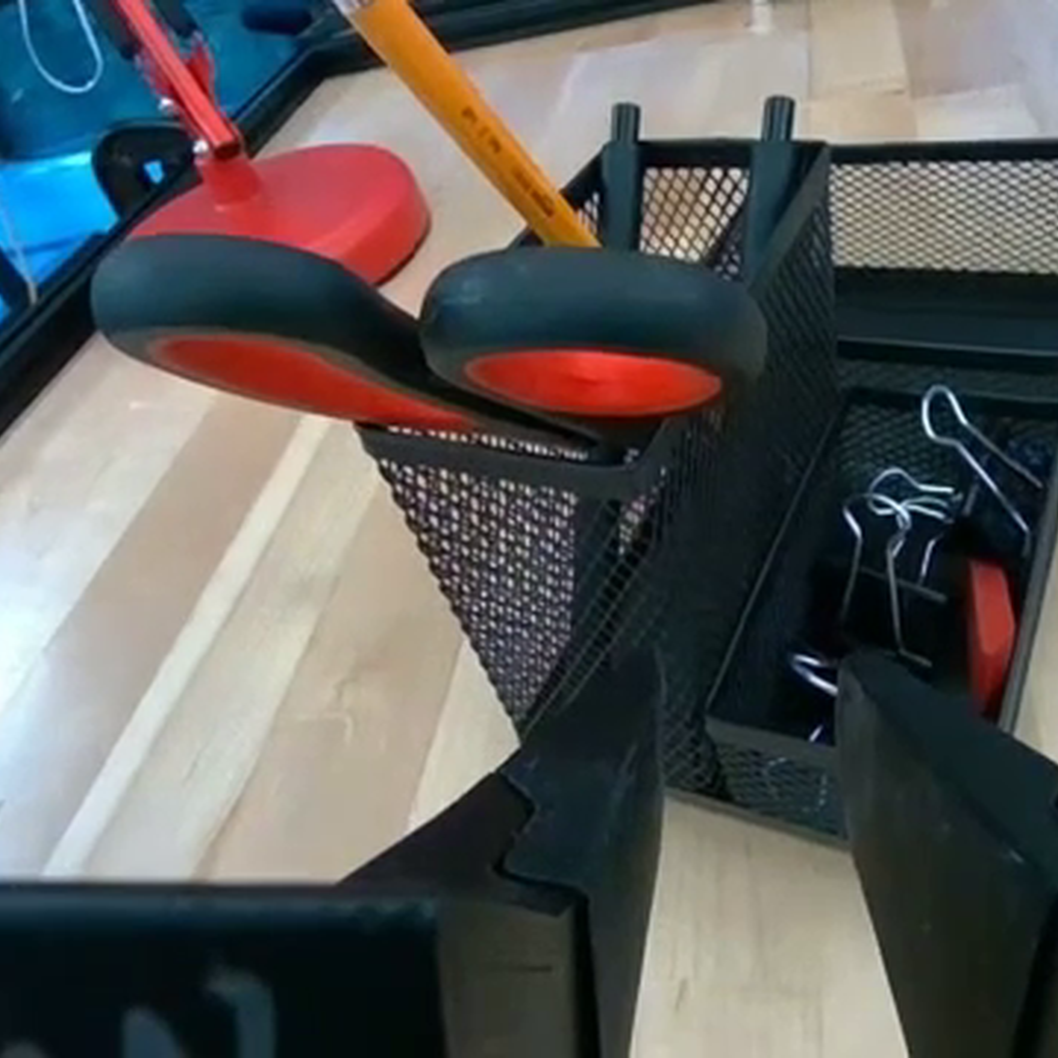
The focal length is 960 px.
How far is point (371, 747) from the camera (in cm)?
23.2
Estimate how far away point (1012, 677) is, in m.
0.186
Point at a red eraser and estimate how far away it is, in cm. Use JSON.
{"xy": [988, 633], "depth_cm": 19.7}
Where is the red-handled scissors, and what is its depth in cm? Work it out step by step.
Position in the image: (430, 327)
Opposite edges: (99, 327), (766, 350)
Size in the image = √((766 - 99)² + (350 - 327)²) = 667 px
Actual size ≈ 6.8 cm
Depth = focal length × actual size / size in the image = 960 × 6.8 / 667 = 9.8 cm
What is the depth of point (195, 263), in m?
0.091
